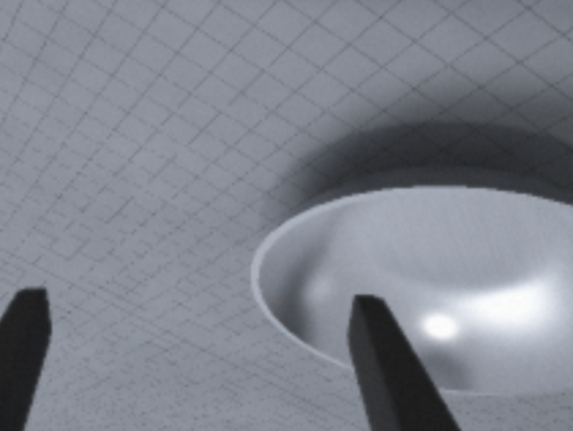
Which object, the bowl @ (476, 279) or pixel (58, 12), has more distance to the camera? It would be the bowl @ (476, 279).
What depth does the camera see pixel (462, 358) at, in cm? The depth is 27 centimetres.
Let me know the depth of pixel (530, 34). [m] The depth is 0.17 metres.
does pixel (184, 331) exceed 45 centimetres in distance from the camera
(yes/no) No.
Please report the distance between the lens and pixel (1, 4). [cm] About 18 centimetres from the camera.
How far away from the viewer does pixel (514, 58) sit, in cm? Pixel (514, 58) sits about 17 centimetres away.
